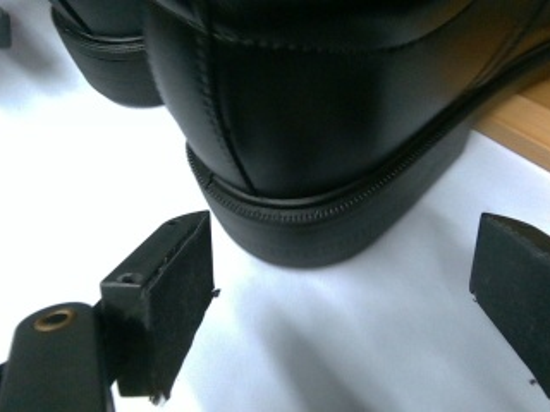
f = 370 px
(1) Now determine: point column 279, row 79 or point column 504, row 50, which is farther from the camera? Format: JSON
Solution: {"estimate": "point column 504, row 50"}
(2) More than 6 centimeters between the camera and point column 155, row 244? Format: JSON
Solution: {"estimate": true}
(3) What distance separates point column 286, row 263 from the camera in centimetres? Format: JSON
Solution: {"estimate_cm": 13.6}
